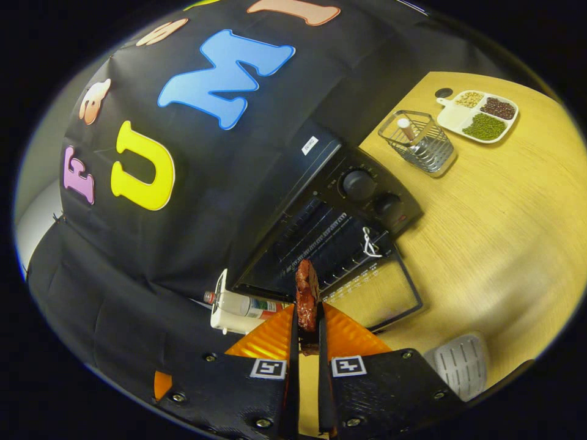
- What's the camera depth reading for the spot at pixel x=264, y=164? (Unit: centimeters)
- Roughly 52.9 centimetres.
- depth of the spot at pixel x=188, y=176
(Unit: centimeters)
- Roughly 52.7 centimetres.
- In this picture, how far from the camera is the spot at pixel x=372, y=260? (Unit: centimeters)
- Roughly 26.3 centimetres.
- What is the true 3D distance from the spot at pixel x=187, y=236 to the spot at pixel x=372, y=260? (Unit: centimeters)
- Roughly 67.0 centimetres.
- distance camera the spot at pixel x=370, y=93
(Unit: centimeters)
- Roughly 39.8 centimetres.
- Distance to the spot at pixel x=187, y=236 exceeds distance to the spot at pixel x=268, y=325 by how much? (Unit: centimeters)
- Roughly 57.9 centimetres.
- Estimate the distance that separates the spot at pixel x=370, y=93 and the spot at pixel x=324, y=221. (Unit: centimeters)
- Roughly 42.3 centimetres.
- Find the distance between the spot at pixel x=324, y=221 and the camera. (Unit: centimeters)
- Roughly 38.7 centimetres.
